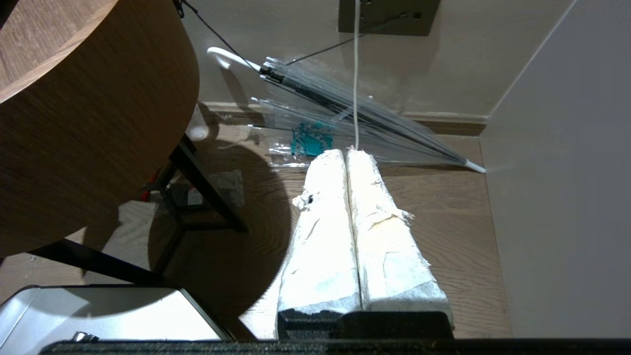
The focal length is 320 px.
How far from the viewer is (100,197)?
0.991 ft

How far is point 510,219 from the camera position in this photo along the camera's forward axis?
2.213ft

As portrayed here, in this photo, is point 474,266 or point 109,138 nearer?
point 109,138

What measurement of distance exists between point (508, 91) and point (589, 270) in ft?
1.323

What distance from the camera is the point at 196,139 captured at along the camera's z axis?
0.849 metres

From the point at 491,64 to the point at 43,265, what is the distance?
1.086 metres

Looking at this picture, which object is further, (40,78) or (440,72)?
(440,72)

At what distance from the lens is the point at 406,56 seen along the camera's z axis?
2.081 feet

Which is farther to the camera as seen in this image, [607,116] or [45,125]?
[607,116]

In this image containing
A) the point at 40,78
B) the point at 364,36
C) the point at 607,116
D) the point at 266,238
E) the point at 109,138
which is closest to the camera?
the point at 40,78

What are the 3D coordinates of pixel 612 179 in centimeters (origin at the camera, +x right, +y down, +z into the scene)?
(40.7, -0.1, 42.9)

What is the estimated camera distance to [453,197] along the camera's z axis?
781mm

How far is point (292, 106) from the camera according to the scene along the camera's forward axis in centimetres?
76.1

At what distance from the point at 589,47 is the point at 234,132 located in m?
0.748

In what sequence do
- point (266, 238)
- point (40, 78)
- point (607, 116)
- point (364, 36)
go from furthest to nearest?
1. point (266, 238)
2. point (364, 36)
3. point (607, 116)
4. point (40, 78)

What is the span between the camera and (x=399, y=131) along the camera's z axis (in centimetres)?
76.2

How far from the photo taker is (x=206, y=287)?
0.699 m

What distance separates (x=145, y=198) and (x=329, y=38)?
58.4 cm

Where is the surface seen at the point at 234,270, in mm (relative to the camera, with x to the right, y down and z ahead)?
(-185, 204, 711)

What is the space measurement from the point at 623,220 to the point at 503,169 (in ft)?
1.020

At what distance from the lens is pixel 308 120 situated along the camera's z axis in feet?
2.529

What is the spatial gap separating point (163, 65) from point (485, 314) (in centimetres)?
76.0

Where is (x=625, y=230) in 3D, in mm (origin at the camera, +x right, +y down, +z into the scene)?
(404, 66, 407)
